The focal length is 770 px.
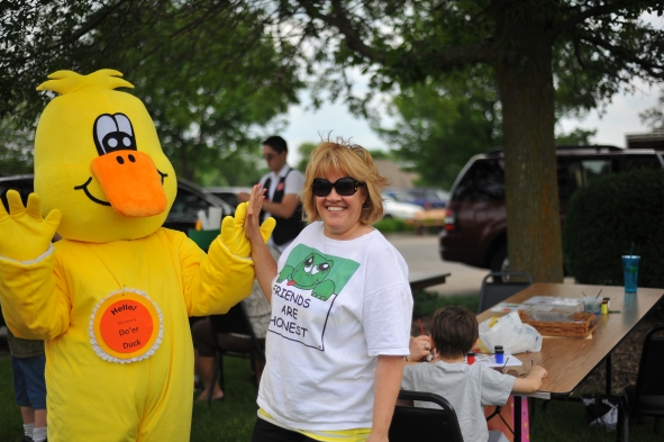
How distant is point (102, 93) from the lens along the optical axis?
311 cm

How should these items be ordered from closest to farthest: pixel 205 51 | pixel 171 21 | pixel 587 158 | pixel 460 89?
pixel 171 21 → pixel 205 51 → pixel 587 158 → pixel 460 89

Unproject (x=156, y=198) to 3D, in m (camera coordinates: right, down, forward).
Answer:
(-0.66, -0.08, 2.89)

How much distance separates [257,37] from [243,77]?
4.15 ft

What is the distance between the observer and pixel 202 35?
7.42m

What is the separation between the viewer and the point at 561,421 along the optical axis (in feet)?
17.2

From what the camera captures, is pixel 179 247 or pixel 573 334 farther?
pixel 573 334

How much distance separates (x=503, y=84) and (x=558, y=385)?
412cm

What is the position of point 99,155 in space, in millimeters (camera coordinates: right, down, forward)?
(-902, -253, 2976)

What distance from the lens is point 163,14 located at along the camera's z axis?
591cm

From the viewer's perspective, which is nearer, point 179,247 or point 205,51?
point 179,247

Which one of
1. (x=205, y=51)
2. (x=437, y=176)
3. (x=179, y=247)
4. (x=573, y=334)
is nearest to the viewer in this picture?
(x=179, y=247)

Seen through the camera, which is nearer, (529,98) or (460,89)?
(529,98)

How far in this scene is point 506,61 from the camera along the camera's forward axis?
6653mm

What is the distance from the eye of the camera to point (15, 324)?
108 inches

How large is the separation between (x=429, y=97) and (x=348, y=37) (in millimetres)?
7881

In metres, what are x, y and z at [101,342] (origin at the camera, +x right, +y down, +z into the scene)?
(-0.85, 0.45, 2.83)

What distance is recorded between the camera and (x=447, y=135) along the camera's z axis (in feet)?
81.7

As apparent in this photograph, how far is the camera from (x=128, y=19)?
5257mm

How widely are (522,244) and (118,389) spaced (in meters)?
4.93

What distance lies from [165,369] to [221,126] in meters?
15.9

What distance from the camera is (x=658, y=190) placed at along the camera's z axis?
24.8ft

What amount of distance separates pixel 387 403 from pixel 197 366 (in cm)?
414
